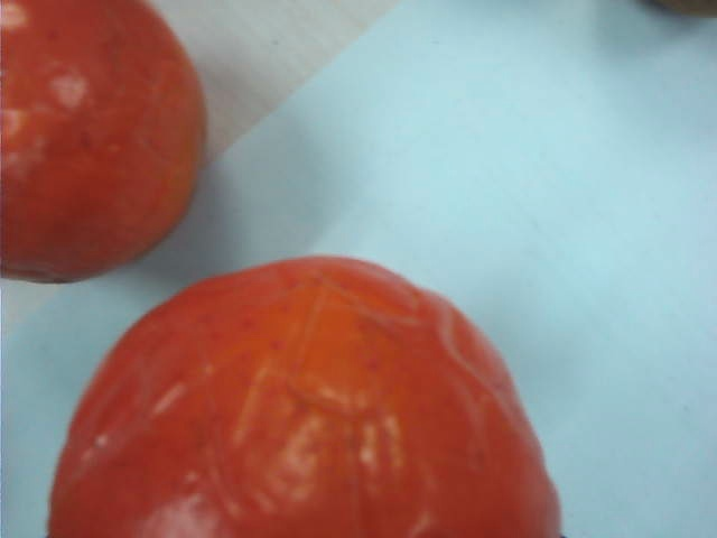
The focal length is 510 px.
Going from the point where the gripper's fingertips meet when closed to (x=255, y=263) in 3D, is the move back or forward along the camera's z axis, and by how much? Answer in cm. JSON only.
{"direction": "forward", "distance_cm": 6.6}

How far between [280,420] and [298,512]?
0.43 inches

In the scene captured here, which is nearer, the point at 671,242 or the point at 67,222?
the point at 67,222

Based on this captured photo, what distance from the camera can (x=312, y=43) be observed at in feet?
0.546

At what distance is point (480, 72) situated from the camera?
0.534 feet

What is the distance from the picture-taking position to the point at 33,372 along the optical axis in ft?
0.537

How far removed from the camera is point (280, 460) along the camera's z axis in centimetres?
6.3

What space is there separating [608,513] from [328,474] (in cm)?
12.5

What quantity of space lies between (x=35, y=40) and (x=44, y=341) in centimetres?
10.3

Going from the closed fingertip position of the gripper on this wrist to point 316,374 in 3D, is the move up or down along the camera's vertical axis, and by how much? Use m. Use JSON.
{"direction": "up", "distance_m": 0.023}

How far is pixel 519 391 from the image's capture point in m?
0.155

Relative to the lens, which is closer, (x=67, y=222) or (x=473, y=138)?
(x=67, y=222)

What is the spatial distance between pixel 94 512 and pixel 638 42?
18.4 cm

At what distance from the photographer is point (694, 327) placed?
0.153 meters

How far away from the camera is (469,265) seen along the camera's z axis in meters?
0.158

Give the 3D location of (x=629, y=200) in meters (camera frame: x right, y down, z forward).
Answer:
(0.081, -0.021, 0.157)

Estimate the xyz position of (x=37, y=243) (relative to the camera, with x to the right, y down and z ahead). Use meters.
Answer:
(-0.071, -0.005, 0.111)

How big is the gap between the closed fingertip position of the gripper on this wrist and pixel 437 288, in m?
0.076

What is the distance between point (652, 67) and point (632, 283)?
0.222 ft

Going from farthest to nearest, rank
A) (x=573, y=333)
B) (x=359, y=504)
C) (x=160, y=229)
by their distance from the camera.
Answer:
(x=573, y=333), (x=160, y=229), (x=359, y=504)

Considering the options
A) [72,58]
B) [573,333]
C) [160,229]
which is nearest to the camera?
[72,58]

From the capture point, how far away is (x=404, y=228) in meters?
0.160

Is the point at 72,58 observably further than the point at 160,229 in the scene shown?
No

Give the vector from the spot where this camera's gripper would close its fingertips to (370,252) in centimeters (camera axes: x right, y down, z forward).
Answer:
(1.1, -4.2, 6.5)

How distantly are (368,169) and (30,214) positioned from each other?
0.303ft

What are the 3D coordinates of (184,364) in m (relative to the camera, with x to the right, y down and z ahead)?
(-0.026, 0.014, 0.073)

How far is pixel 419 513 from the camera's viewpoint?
63 millimetres
